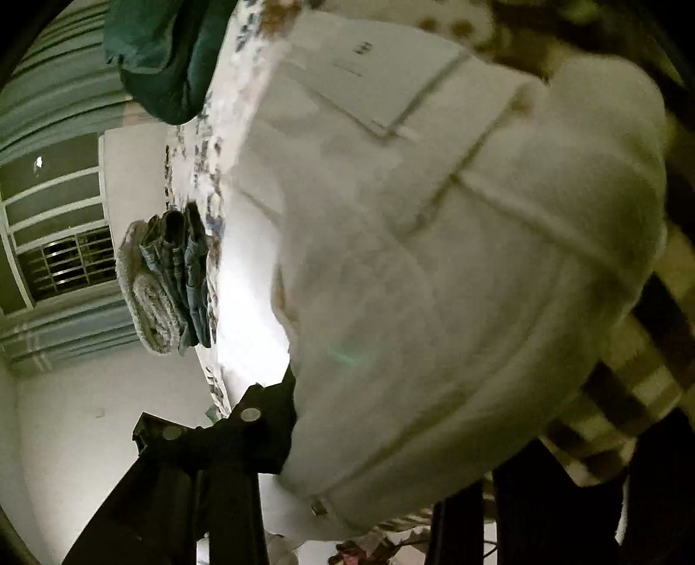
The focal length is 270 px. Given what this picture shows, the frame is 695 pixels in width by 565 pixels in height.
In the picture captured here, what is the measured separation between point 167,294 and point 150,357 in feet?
6.689

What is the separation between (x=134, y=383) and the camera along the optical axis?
1.732 meters

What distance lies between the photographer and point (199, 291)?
650 mm

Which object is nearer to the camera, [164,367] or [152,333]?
[152,333]

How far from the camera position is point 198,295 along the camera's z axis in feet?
2.153

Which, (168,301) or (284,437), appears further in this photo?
(168,301)

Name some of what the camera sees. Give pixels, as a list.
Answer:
- white pants [456,243]

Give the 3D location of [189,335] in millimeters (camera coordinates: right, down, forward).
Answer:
(-547, 139, 789)

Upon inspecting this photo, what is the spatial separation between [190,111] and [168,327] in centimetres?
63.0

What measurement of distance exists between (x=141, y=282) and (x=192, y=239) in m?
0.196

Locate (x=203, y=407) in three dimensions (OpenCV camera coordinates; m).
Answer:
(-1.255, 0.969, 1.909)

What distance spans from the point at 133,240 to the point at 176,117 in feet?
1.100

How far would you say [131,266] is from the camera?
0.527m

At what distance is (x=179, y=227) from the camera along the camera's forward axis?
61.5 cm

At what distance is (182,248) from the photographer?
1.910 feet

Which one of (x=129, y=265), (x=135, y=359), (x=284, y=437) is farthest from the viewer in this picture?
(x=135, y=359)

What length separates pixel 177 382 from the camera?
6.424 ft

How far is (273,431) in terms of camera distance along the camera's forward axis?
0.250 feet
